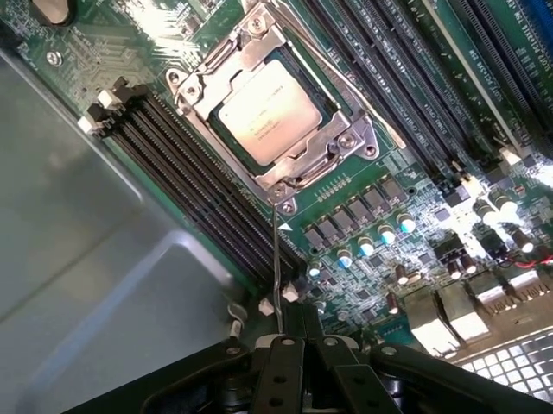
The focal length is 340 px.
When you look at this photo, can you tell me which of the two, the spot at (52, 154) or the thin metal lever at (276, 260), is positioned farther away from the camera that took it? The thin metal lever at (276, 260)
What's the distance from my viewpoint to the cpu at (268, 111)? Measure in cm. 17.1 cm
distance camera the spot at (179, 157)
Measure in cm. 19.4 cm
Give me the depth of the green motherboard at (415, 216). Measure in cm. 19.0 cm
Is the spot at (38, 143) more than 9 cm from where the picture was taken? Yes
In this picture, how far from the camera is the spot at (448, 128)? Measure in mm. 164 mm
